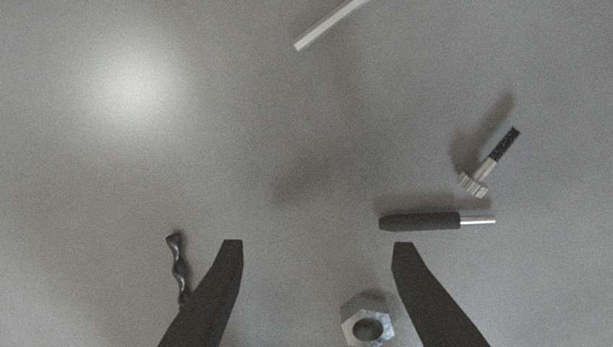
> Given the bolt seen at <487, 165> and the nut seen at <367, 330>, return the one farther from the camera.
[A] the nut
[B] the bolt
A
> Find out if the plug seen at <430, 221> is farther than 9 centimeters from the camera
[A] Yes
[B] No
A
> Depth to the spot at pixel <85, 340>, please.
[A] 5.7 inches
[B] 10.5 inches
B
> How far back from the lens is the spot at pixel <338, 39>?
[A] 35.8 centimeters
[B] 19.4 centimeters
B
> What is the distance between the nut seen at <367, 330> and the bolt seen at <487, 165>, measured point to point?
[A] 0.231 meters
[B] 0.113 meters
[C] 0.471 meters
B
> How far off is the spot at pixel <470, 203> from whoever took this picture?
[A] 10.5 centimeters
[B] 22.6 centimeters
B
